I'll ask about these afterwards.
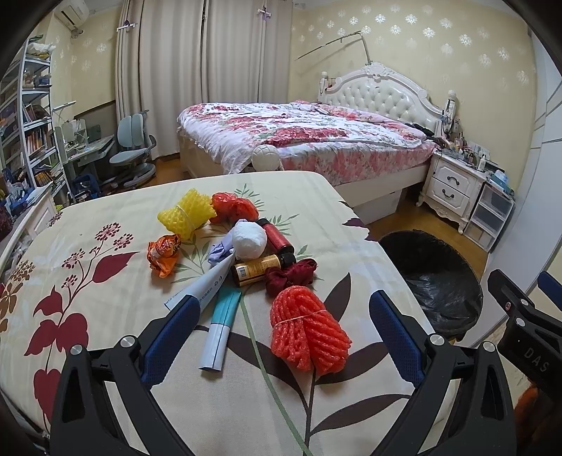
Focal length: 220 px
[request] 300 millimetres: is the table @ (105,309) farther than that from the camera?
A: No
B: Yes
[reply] A
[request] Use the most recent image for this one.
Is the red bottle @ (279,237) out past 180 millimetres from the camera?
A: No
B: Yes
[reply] B
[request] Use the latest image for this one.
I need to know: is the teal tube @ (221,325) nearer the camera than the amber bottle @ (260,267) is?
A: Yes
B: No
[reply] A
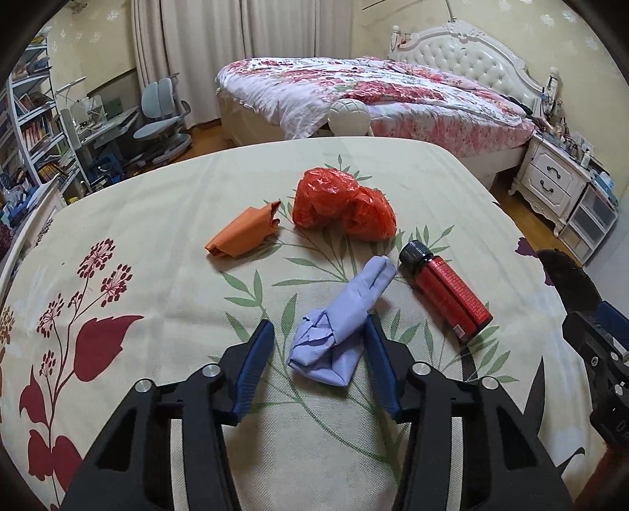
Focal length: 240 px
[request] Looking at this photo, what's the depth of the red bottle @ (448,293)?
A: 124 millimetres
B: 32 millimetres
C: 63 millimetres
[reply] A
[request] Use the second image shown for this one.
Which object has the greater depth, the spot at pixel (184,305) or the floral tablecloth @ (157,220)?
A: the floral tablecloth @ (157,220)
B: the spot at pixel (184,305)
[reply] A
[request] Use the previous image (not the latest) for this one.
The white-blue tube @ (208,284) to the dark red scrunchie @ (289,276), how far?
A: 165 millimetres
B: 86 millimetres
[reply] B
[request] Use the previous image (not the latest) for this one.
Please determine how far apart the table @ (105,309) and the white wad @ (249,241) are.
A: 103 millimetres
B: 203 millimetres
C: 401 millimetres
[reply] B
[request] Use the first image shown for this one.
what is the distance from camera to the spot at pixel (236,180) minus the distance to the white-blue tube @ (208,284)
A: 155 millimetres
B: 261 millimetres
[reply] B
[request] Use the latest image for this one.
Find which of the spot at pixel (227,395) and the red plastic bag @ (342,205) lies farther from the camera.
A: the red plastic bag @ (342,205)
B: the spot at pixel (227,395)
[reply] A
